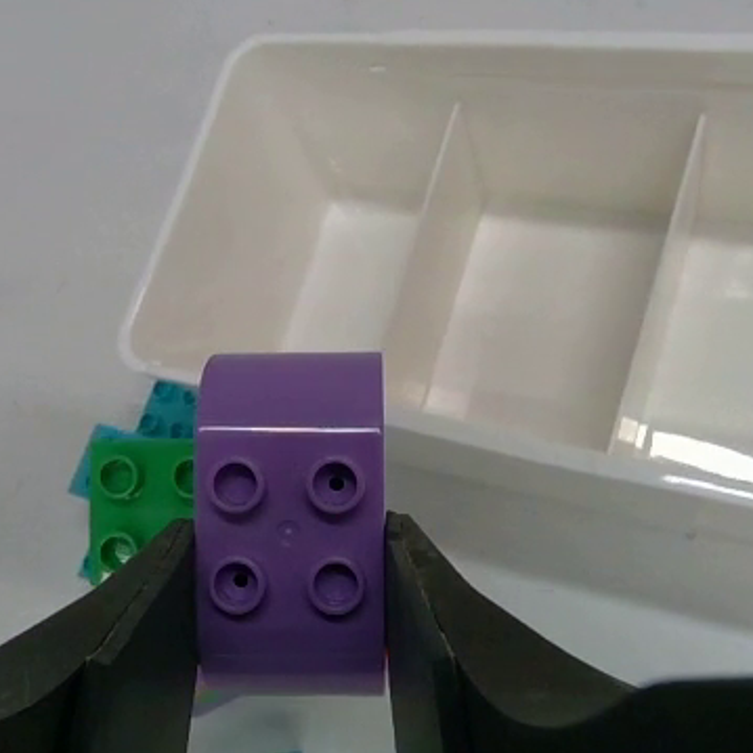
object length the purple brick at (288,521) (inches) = 2.2
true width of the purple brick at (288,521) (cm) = 3.0
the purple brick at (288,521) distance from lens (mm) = 133
